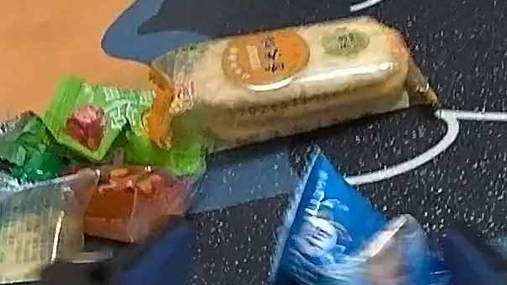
Operator: To get the orange biscuit pack onto the blue triangular packet, is the required image direction down or up?
Robot: down
Operator: Along the camera's depth axis, is the blue triangular packet closer or farther than the orange biscuit pack?
Robot: closer
Operator: Given a maximum jaw aperture of 18 mm, is the orange biscuit pack too wide to be grasped between the jaws? Reply YES or NO.
Robot: YES
